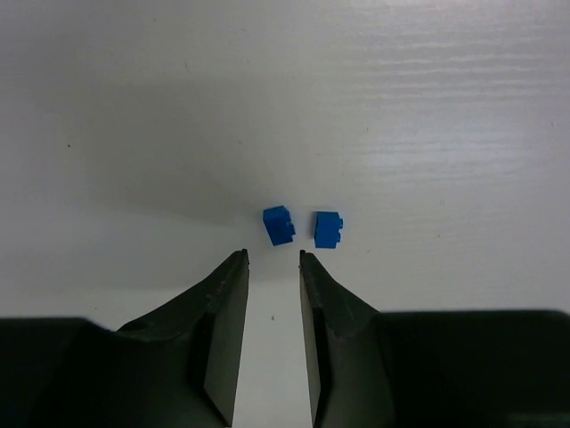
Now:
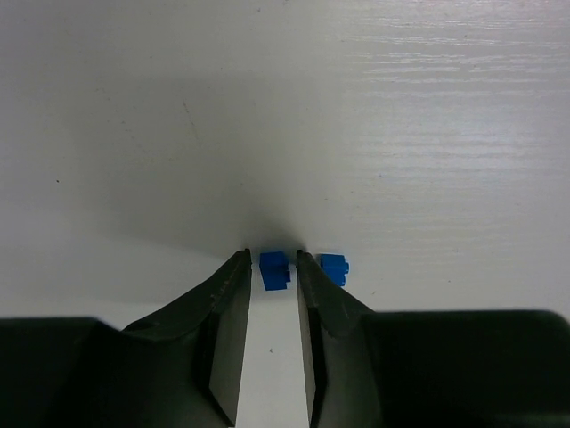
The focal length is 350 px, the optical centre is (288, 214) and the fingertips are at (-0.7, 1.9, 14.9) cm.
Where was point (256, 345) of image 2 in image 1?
[259, 313]
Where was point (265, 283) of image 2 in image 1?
[272, 237]
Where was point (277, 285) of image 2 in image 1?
[283, 239]
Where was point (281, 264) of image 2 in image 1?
[284, 217]
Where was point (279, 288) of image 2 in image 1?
[285, 241]
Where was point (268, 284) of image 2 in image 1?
[275, 239]
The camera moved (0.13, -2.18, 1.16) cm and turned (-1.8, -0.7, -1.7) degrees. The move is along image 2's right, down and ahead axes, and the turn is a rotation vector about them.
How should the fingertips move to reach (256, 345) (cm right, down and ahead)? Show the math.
Match in image 1: (259, 313)
Lens distortion: small
With the camera's turn undone = (259, 313) rotated by (1.8, 0.7, 1.7) degrees = (261, 300)
Shift in y = 300 - 345 = -45 px
Pixels from centre = 300 - 214 = 86 px
Depth = (focal length * move down - pixels from centre * move ahead) / shift = (350 * (-2.18) - 86 * 1.16) / (-45) = (-763 - 99.76) / (-45) = -862.76 / (-45) = 19.2 cm
Right of the camera = (x - centre x) * depth / focal length = (256 - 288) * 19.2 / 350 = -1.8 cm
Down from the camera = (y - centre y) * depth / focal length = (345 - 214) * 19.2 / 350 = 7.2 cm
Offset = (right, down, depth) - fingertips = (-1.8, 7.2, 19.2) - (-0.7, 1.9, 14.9) = (-1.1, 5.3, 4.3) cm
Is that point where the fingertips would close? no
